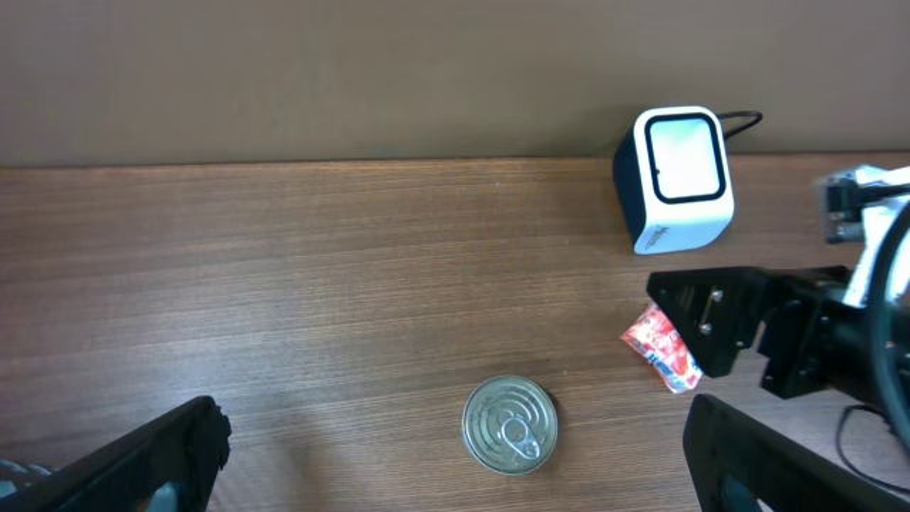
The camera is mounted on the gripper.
Horizontal and vertical move so the jaws point at the can at (509, 428)? Right 42 mm; down 208 mm
In the direction the gripper is pointing, how far off is the can at (509, 428)? Approximately 195 mm
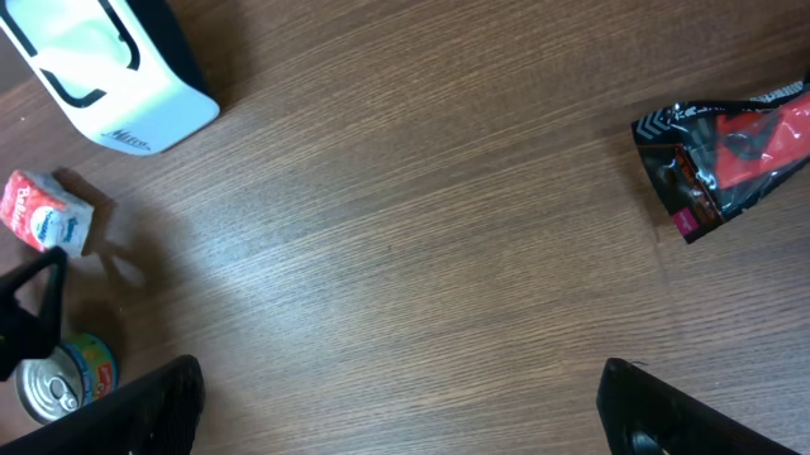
Horizontal and vertical move so the jaws point at the can at (63, 381)? Left 282 mm; down 187 mm
In the direction the gripper is pointing, how far off is the can at (63, 381)? Approximately 180 mm
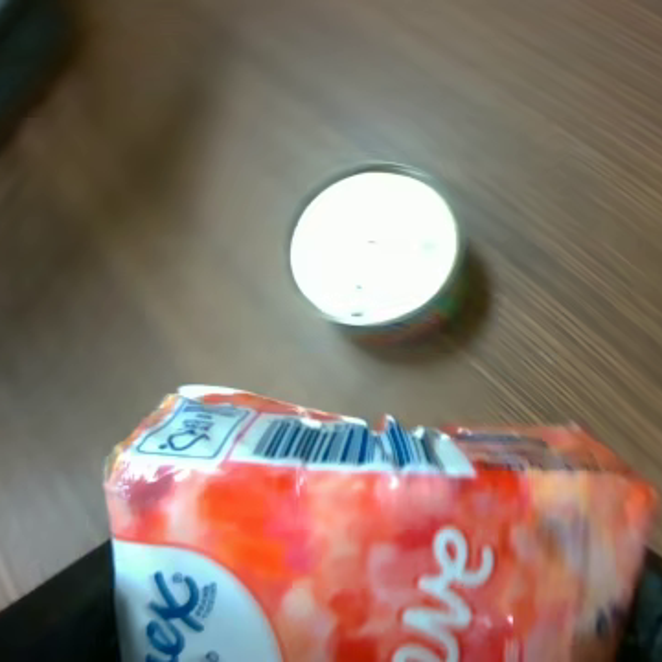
In the direction the gripper is pointing, how far off is the can at (377, 247)? Approximately 173 mm
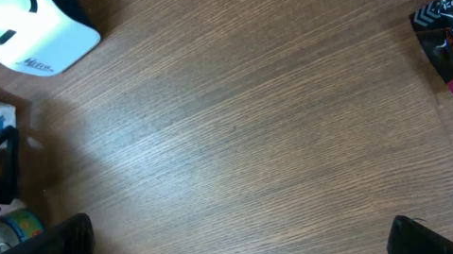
In the direction the gripper is pointing, how far off is the can at (9, 230)? Approximately 186 mm
